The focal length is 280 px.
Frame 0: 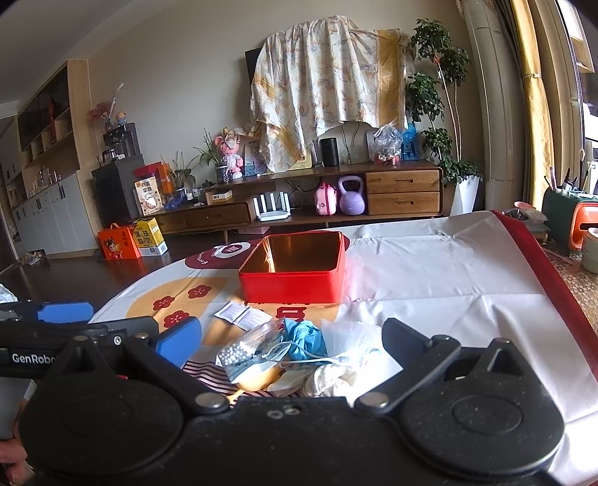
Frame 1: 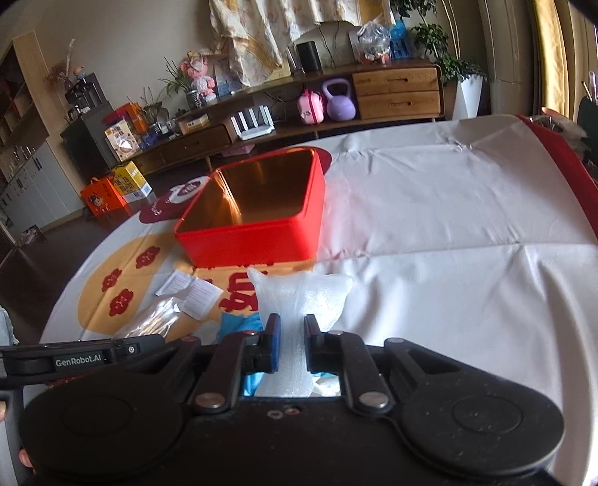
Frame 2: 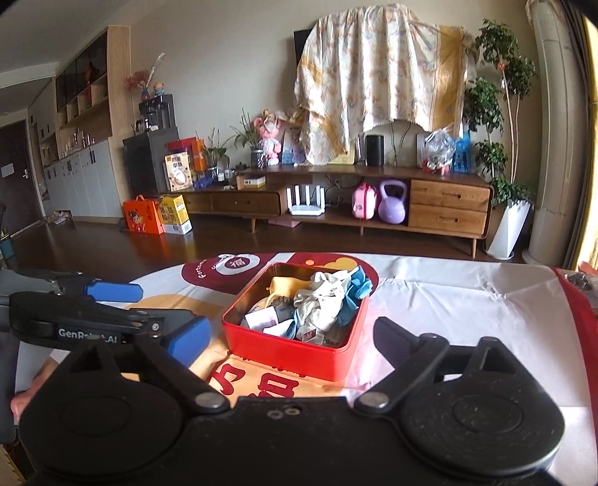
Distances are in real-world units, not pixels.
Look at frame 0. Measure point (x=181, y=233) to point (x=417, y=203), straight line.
About 186 cm.
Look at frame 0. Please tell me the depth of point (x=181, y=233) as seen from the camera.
About 225 cm.
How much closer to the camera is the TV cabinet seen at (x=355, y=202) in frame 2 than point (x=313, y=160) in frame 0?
34 cm.
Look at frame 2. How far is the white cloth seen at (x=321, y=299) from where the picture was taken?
About 39 cm.
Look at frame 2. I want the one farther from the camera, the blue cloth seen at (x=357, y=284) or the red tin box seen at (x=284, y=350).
The blue cloth.
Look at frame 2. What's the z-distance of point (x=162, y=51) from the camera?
About 193 cm.
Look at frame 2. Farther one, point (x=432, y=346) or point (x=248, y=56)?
Point (x=248, y=56).
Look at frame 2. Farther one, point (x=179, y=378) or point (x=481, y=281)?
Point (x=481, y=281).
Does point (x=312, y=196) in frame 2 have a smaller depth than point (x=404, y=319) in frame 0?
Nope.
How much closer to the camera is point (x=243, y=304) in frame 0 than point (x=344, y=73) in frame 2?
98 cm.
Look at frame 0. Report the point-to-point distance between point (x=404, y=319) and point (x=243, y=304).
About 29 cm.
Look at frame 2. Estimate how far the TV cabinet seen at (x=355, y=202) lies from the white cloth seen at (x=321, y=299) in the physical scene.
About 138 cm.
